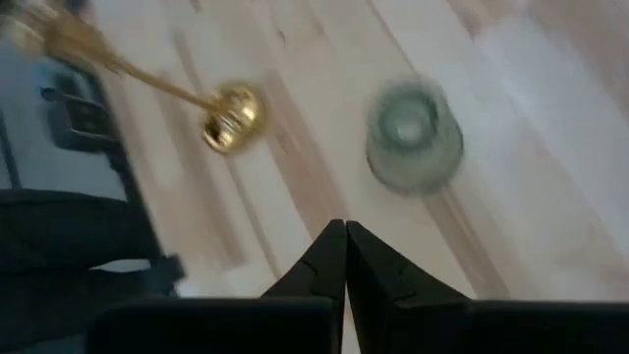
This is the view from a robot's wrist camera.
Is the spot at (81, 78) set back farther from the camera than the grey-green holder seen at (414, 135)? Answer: yes
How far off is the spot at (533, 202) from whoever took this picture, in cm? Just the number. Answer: 20.6
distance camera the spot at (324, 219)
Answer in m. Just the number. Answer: 0.248
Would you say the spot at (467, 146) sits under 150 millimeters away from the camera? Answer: no
